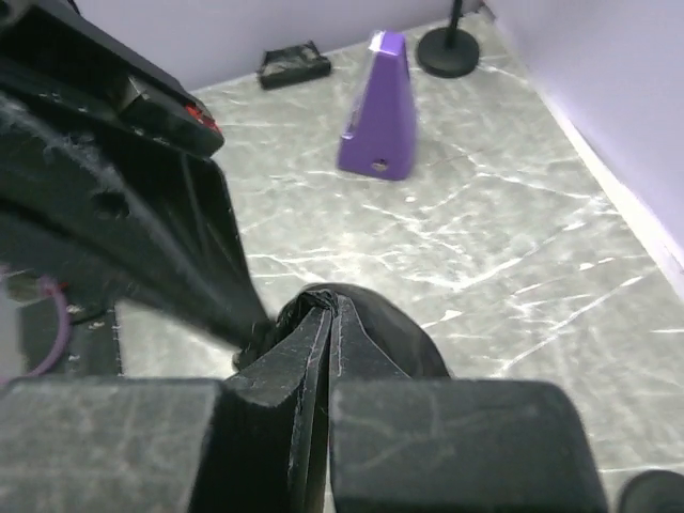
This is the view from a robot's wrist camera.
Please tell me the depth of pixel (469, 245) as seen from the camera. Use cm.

About 57.8 centimeters

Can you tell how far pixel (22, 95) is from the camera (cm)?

About 9.8 centimeters

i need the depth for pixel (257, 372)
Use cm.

About 8.1 centimeters

